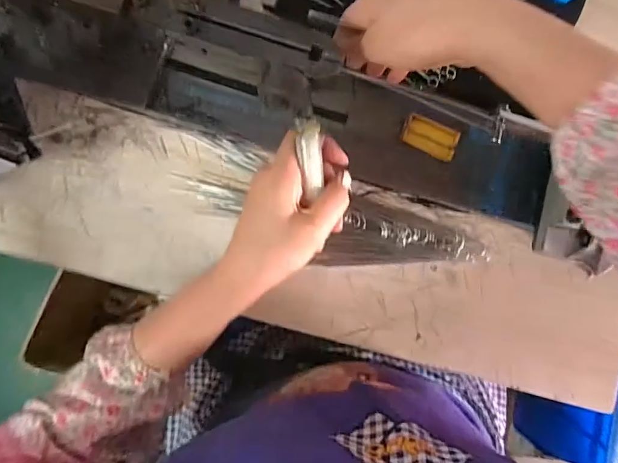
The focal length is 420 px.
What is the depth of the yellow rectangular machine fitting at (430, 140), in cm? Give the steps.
Opposite edges: (403, 127), (456, 149)
Physical size ≈ 5.4 cm
Size in pixels = √((456 - 403)² + (149 - 127)²) = 57 px
Distance = focal length · physical size / size in pixels = 420 · 5.4 / 57 = 39.8 cm
